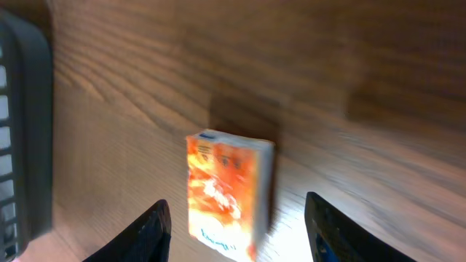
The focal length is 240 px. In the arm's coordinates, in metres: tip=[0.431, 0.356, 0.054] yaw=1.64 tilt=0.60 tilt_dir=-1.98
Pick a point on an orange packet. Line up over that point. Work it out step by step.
Orange packet: at (230, 159)
Where the gripper would land: (284, 171)
Error right in the image ≈ -0.021 m
Error up in the image ≈ 0.012 m
Image right, in the arm's axes = (cos(yaw), sin(yaw)) = (cos(1.64), sin(1.64)) = (-0.069, 0.998)
Image up, in the arm's axes = (-sin(yaw), cos(yaw)) = (-0.998, -0.069)
Move = error right * image right + error up * image up = -0.021 * (-0.069, 0.998) + 0.012 * (-0.998, -0.069) = (-0.011, -0.022) m
Target = tip + move = (0.431, 0.356) + (-0.011, -0.022) = (0.420, 0.334) m
Length of the move = sqrt((-0.011)^2 + (-0.022)^2) = 0.025 m
Lined up already (within 0.02 m)? 0.025 >= 0.02, so no
